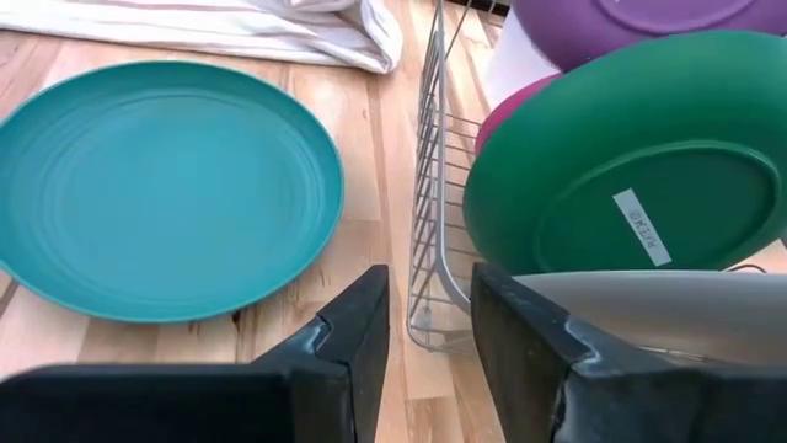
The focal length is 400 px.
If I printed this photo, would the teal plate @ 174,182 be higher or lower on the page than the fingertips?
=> higher
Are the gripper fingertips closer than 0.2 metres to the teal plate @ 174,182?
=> nope
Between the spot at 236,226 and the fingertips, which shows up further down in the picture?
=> the fingertips
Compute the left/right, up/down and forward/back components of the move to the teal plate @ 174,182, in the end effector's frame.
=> left by 0.197 metres, down by 0.029 metres, forward by 0.231 metres
